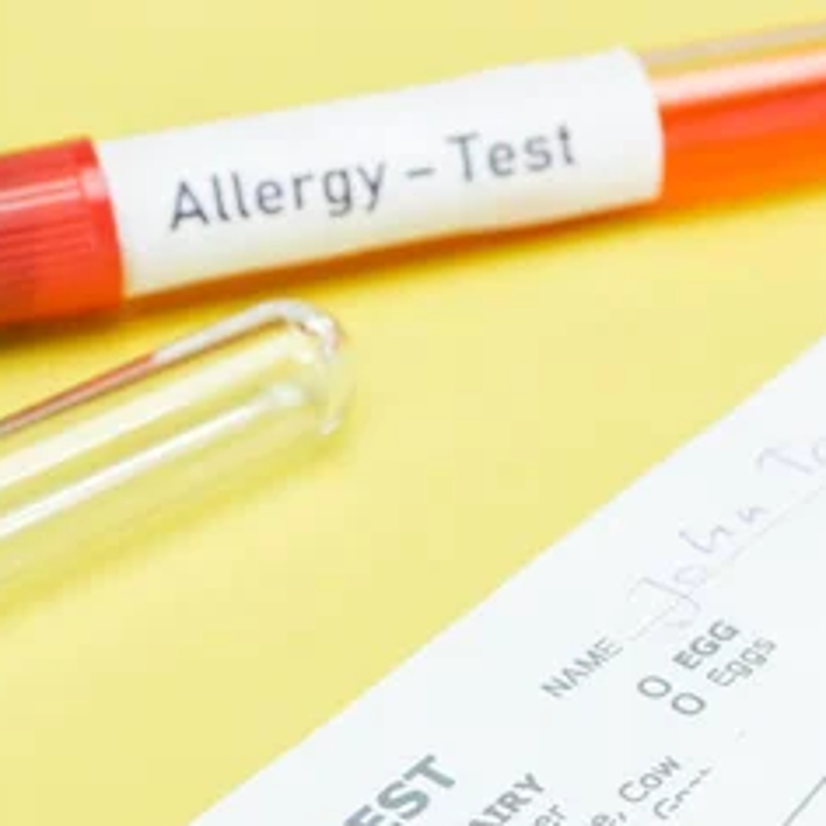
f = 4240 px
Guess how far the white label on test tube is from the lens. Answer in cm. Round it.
41 cm
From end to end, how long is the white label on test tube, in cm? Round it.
5 cm
